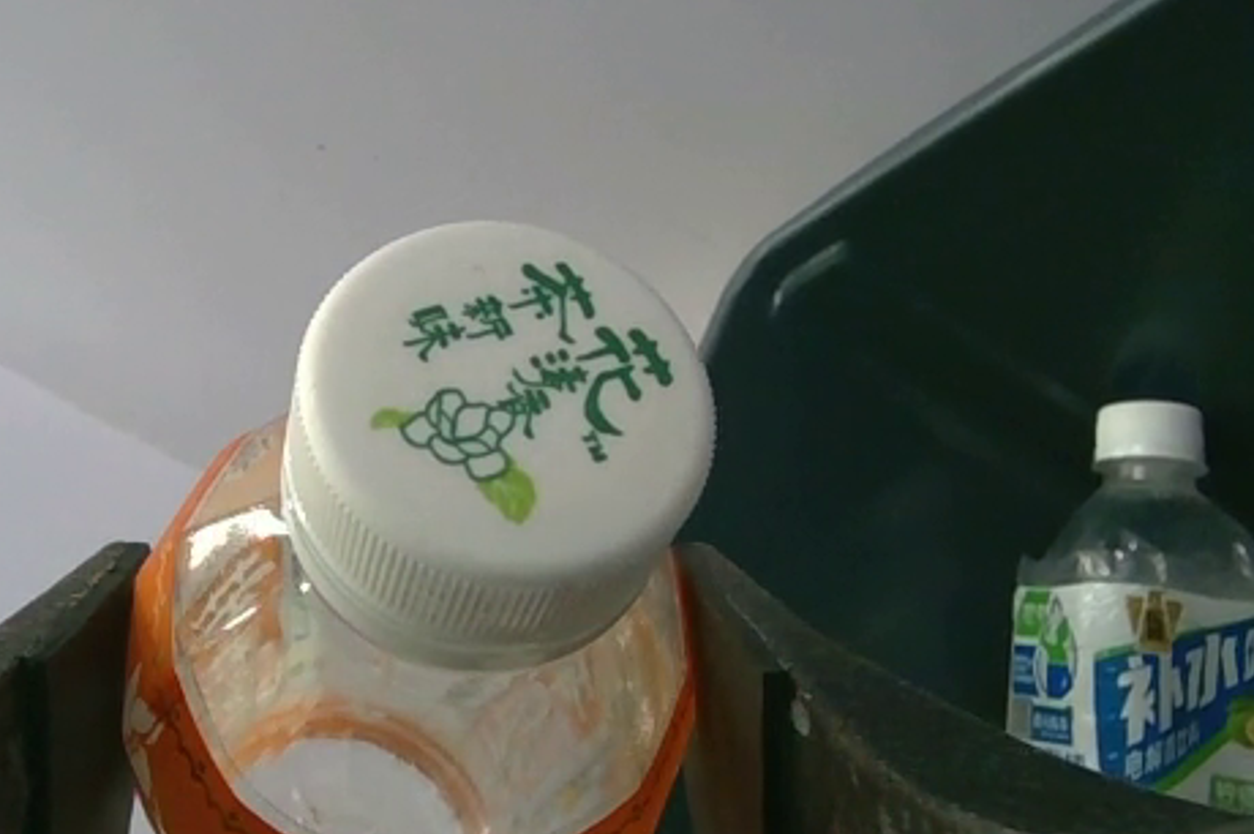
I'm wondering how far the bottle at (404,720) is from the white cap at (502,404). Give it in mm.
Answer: 35
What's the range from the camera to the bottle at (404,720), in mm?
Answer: 108
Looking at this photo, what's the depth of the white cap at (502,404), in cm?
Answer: 9.1
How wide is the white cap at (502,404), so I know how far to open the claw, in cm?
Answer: 3.2
